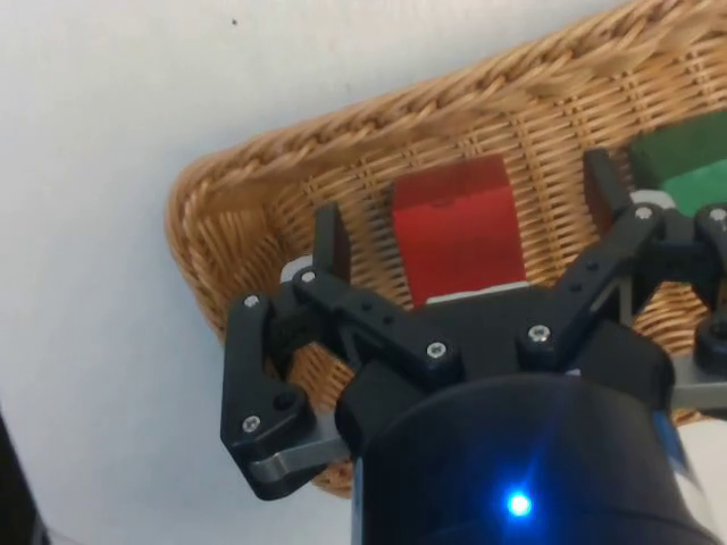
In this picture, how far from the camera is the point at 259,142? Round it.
~27 cm

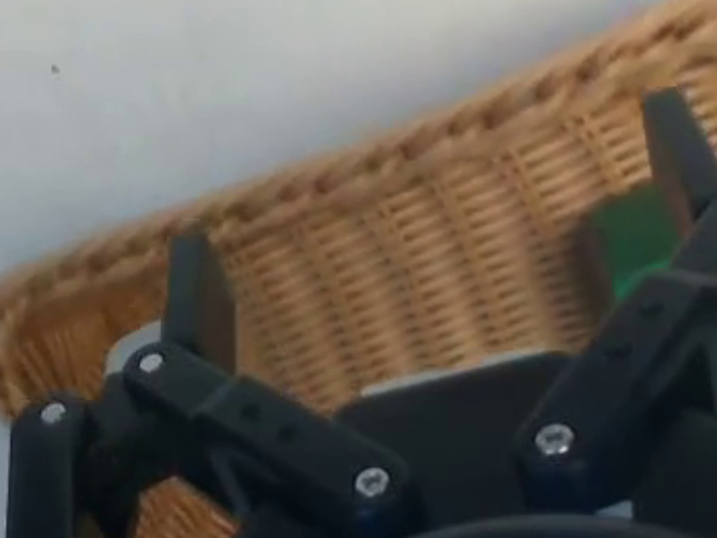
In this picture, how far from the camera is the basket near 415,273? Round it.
~43 cm

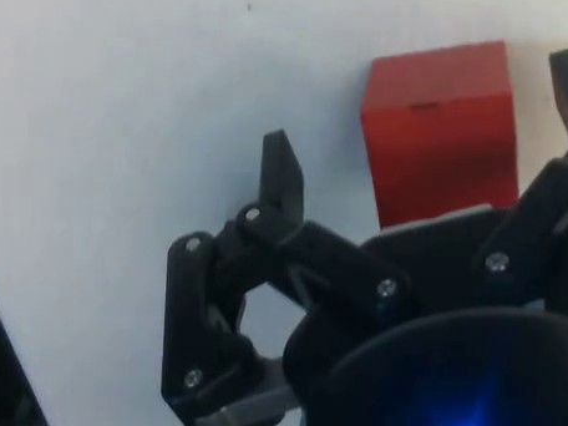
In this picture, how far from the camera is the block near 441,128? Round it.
~24 cm

